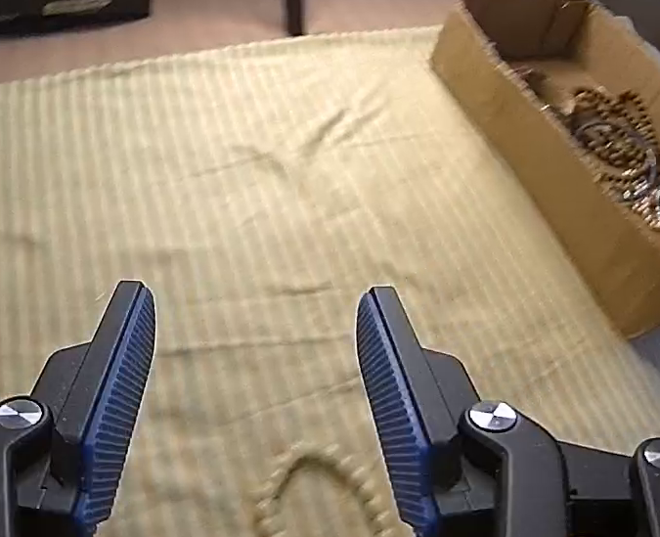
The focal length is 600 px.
Depth-wise, point (173, 421) or point (89, 468): which comes first?
=> point (89, 468)
Can you tell how far point (530, 316) is from the camera, in m? No need to be exact. Just the number.
=> 0.32
is point (371, 58) more distant from the lens than point (488, 397)
Reply YES or NO.
=> YES
Need depth of point (512, 497) from the camera. Use m. No need to be exact. Just the number.
=> 0.07
What is the distance between point (630, 187) and point (173, 421), measured point to point, in m? No need to be exact. Just the number.
=> 0.34
I'd like the distance from the camera to point (630, 187). Use m. No need to be exact. Just the number.
=> 0.40
how far apart point (89, 468) and point (371, 58)
Use m. No need to be exact. Just the number.
=> 0.40
